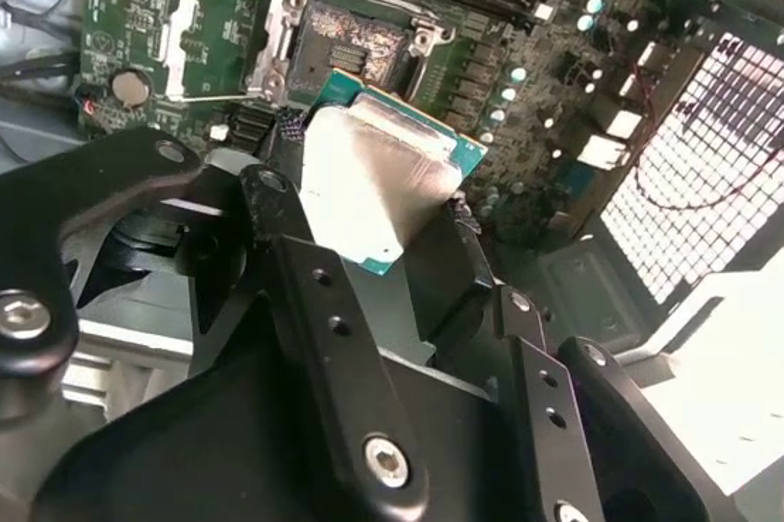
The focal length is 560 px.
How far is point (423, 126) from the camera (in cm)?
13.8
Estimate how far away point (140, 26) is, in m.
0.302
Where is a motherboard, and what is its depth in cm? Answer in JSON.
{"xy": [483, 2], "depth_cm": 29.0}
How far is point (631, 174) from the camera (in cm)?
30.5
